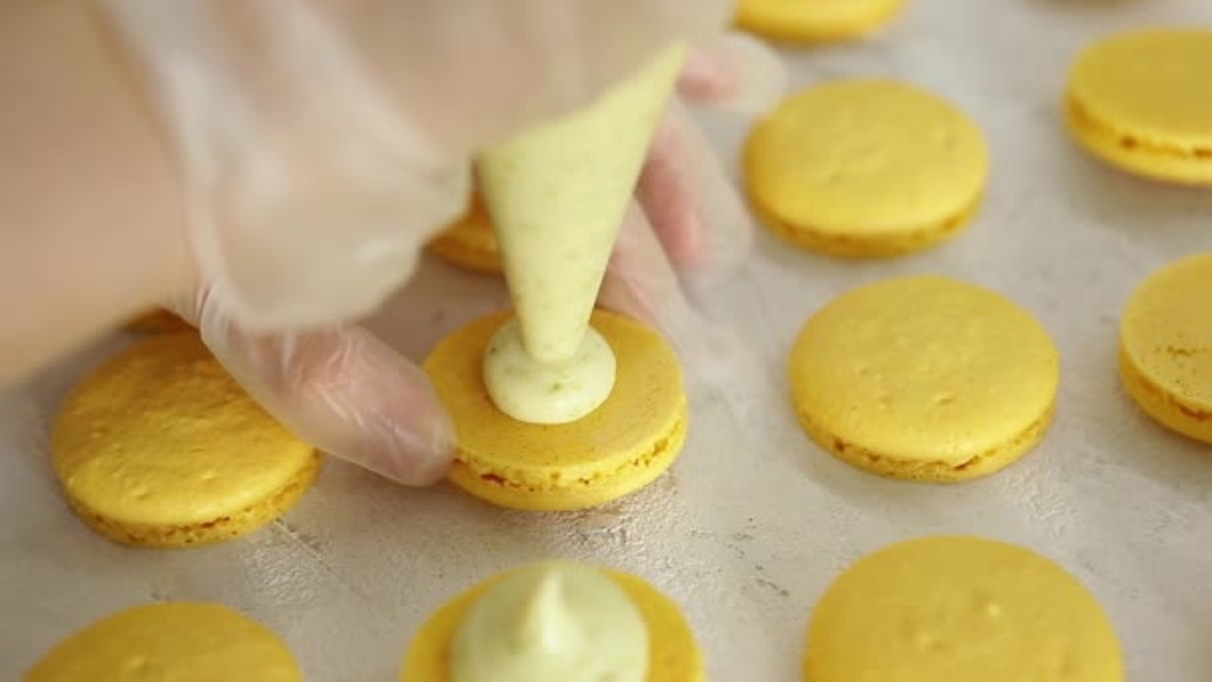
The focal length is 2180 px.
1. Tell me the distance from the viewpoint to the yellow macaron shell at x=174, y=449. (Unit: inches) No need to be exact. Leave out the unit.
15
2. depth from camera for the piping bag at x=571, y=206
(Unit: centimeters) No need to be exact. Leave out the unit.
33
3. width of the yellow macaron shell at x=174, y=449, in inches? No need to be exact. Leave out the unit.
2
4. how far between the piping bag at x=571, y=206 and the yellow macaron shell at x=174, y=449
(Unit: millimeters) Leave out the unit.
90
